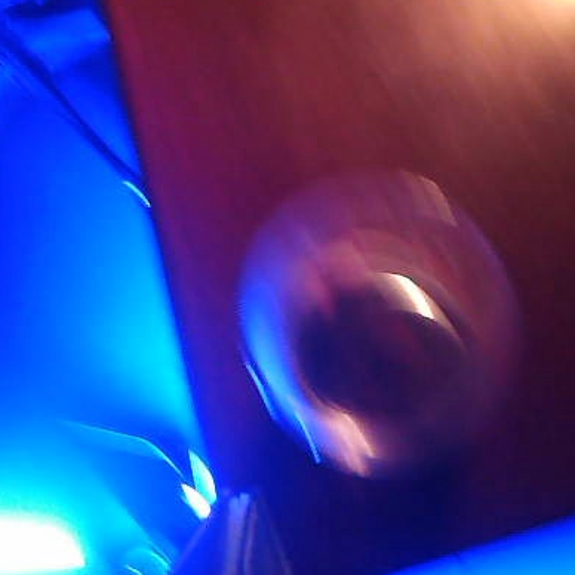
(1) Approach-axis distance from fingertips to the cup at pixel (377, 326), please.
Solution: 15.8 centimetres.
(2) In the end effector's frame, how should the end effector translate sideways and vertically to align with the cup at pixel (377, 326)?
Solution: Right 3.7 centimetres, down 9.5 centimetres.
